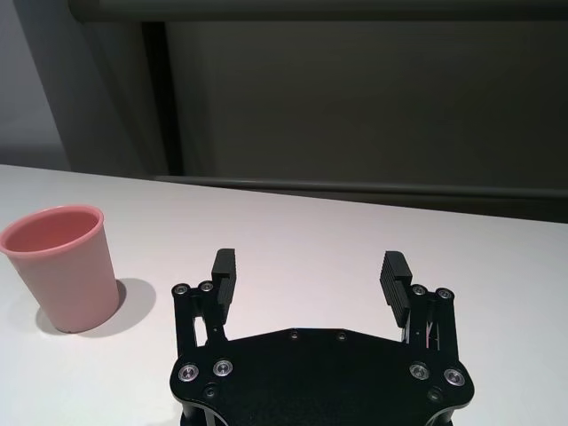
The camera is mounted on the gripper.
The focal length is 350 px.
From this vantage point, how far off is the spot at (297,342)? Use a full sentence. Measured from the camera, the spot at (297,342) is 113 mm away.
please estimate depth for the spot at (205,395)
Use a full sentence. The distance from the camera to the spot at (205,395) is 96 mm.
What is the Euclidean distance between the spot at (147,178) and the spot at (49,85)? Use a full sentence. Taking depth into account, the spot at (147,178) and the spot at (49,85) are 271 mm apart.
How far away does the spot at (240,170) sit from the point where this was shot? Use a full sentence. The depth of the spot at (240,170) is 980 mm.
distance from camera to the spot at (264,120)? Use a full sentence. The camera sees the spot at (264,120) at a depth of 898 mm.
From where the camera stands, is the spot at (49,85) or the spot at (527,74) closer? Use a full sentence. Comparing how far the spot at (49,85) and the spot at (527,74) are from the camera, the nearer is the spot at (49,85).
dist the spot at (264,120) to the spot at (240,170)? Use a full sentence. The straight-line distance between the spot at (264,120) and the spot at (240,170) is 161 mm.
What's the distance between the spot at (205,395) and the spot at (527,74)? Use a full sentence. A string stretched from the spot at (205,395) to the spot at (527,74) would measure 964 mm.
